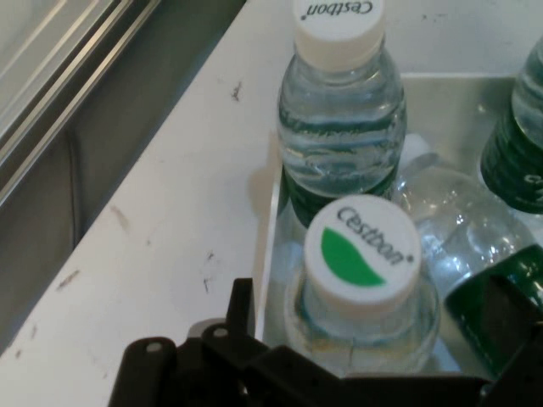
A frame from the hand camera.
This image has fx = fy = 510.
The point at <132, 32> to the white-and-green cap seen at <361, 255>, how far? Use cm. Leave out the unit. 45.2
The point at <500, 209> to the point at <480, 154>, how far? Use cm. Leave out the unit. 5.3
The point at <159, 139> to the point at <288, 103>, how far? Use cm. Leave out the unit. 20.0
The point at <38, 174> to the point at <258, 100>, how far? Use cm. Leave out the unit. 31.6
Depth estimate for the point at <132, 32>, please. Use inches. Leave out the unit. 20.3
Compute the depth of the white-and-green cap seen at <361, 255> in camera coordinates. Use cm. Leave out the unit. 13.5
